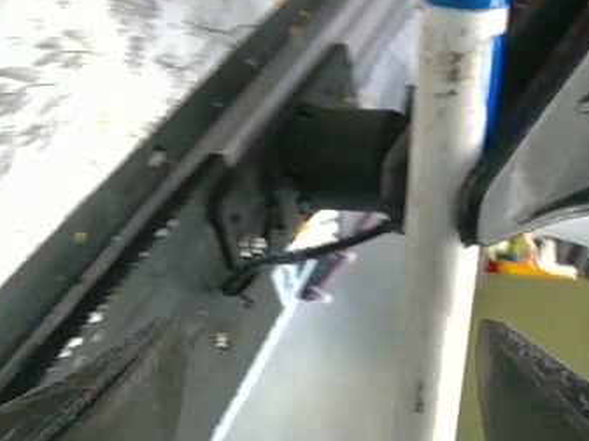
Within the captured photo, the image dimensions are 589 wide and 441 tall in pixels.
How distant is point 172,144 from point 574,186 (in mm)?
267

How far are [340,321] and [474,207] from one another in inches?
16.91

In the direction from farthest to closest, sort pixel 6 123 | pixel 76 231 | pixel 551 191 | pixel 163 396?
pixel 76 231 > pixel 6 123 > pixel 551 191 > pixel 163 396

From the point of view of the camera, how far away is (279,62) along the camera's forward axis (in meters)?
0.475

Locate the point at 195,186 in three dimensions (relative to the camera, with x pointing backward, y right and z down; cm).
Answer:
(-38.4, -4.9, -1.7)

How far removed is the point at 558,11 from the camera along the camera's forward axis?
15.2 cm

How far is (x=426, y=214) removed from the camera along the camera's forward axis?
0.147m

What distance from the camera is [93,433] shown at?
0.093 m

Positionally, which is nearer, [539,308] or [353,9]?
[353,9]

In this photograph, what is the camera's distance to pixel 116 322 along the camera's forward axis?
332 millimetres

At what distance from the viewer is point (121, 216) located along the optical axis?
360 mm

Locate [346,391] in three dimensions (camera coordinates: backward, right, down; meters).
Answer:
(-0.584, 0.041, 0.134)

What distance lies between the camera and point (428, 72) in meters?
0.137

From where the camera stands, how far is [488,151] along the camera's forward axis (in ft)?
0.470

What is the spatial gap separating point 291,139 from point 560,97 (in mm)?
311

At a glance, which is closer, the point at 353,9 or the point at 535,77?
the point at 535,77

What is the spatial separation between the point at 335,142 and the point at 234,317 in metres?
0.116

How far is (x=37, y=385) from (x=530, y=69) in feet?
0.736

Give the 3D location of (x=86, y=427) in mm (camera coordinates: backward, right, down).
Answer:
(-92, -25, 25)

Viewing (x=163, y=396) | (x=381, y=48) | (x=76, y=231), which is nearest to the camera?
(x=163, y=396)

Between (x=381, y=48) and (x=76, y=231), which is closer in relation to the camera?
(x=76, y=231)

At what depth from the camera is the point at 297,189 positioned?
45.6 centimetres
